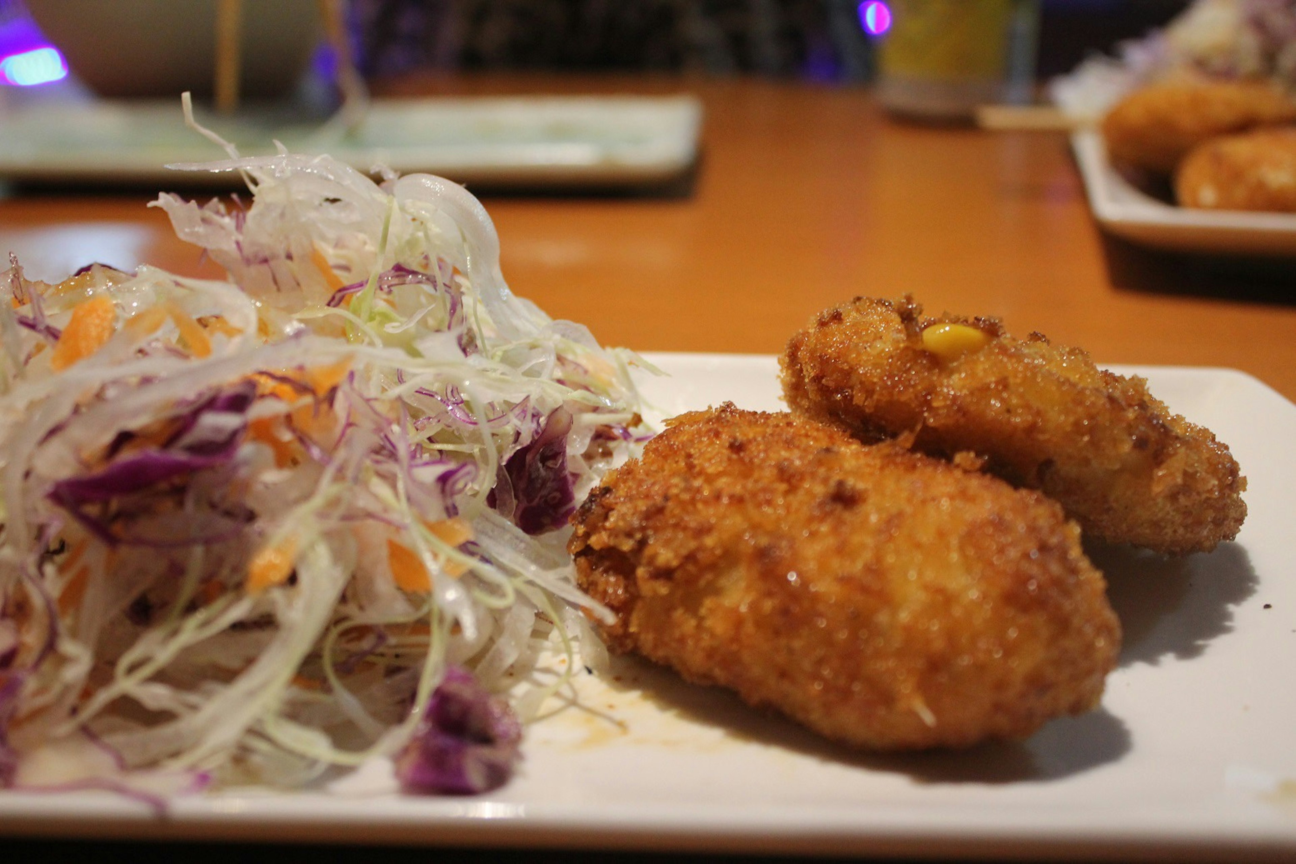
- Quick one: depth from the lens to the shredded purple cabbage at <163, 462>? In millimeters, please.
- Around 205 mm.
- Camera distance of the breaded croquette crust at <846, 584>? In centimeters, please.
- 20.6 cm, roughly.
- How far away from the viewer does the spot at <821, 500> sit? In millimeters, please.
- 219 mm or so.
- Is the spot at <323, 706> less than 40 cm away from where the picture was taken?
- Yes
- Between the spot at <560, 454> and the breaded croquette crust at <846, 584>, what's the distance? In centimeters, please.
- 7.5 cm or so.
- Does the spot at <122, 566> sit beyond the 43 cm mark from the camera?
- No
